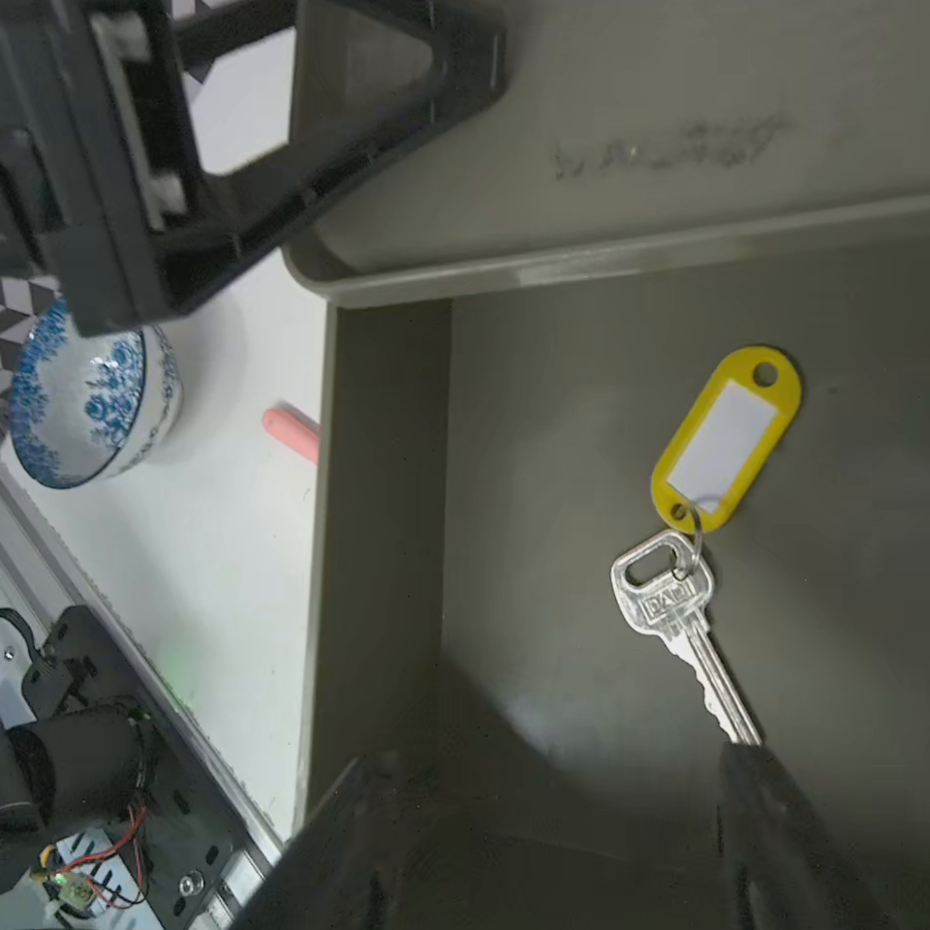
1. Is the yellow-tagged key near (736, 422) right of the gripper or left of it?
For the yellow-tagged key near (736, 422), it's right.
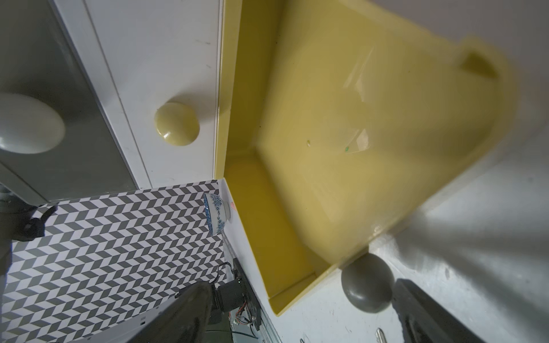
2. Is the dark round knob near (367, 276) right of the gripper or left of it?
For the dark round knob near (367, 276), it's right.
